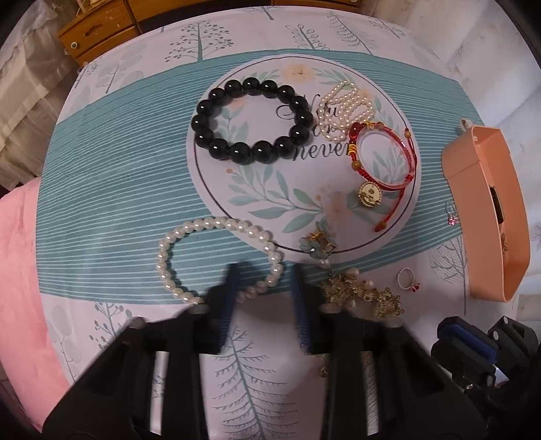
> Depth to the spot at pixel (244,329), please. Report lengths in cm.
12 centimetres.
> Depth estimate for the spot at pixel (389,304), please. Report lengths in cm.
11 centimetres.
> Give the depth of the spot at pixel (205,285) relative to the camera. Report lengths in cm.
13 centimetres.
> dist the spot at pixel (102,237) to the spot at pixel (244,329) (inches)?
5 inches.
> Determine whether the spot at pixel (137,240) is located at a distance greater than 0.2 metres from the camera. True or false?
False.
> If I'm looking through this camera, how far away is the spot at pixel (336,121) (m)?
0.15 metres.
